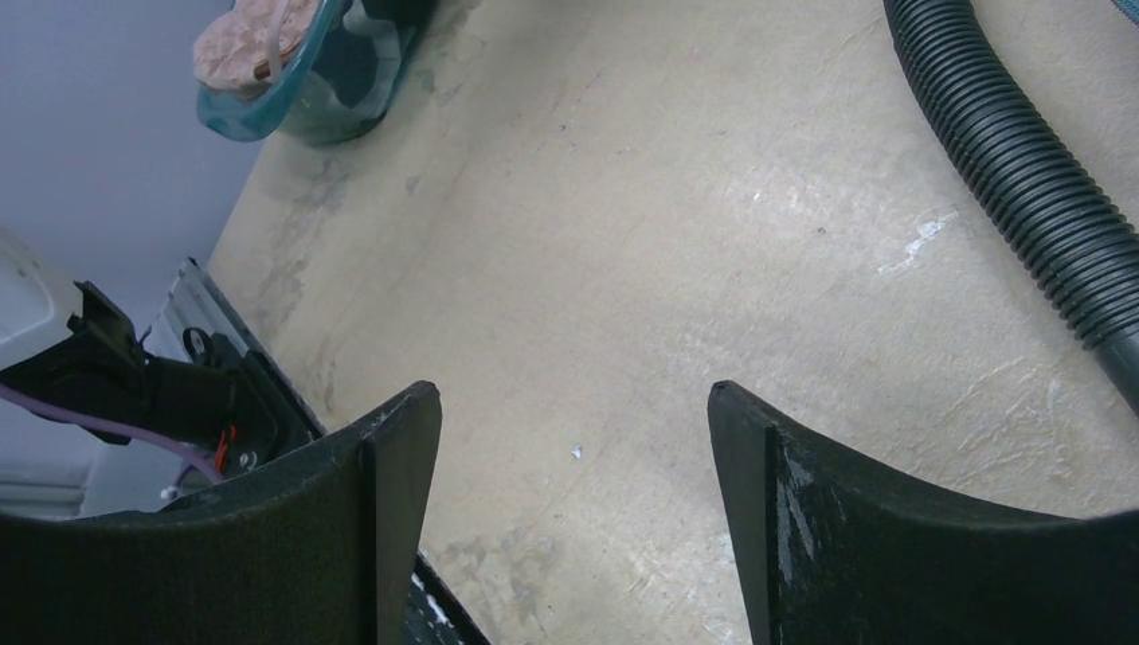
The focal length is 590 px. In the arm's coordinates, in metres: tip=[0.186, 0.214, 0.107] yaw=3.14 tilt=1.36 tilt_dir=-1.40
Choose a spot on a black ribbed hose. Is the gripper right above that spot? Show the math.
Black ribbed hose: at (1061, 225)
Going straight down, the gripper lands at: (737, 450)
Error right in the picture ≈ 0.110 m
Error up in the picture ≈ 0.043 m
Picture right, in the arm's axes = (cos(yaw), sin(yaw)) = (cos(3.14), sin(3.14)) = (-1.000, 0.002)
Picture up, in the arm's axes = (-sin(yaw), cos(yaw)) = (-0.002, -1.000)
Move = error right · picture right + error up · picture up = 0.110 · (-1.000, 0.002) + 0.043 · (-0.002, -1.000) = (-0.110, -0.043) m
Goal = tip + move = (0.186, 0.214) + (-0.110, -0.043) = (0.076, 0.171) m
Distance to move = √((-0.110)² + (-0.043)²) = 0.118 m
Lined up (within 0.02 m)? 0.118 ≥ 0.02, so no
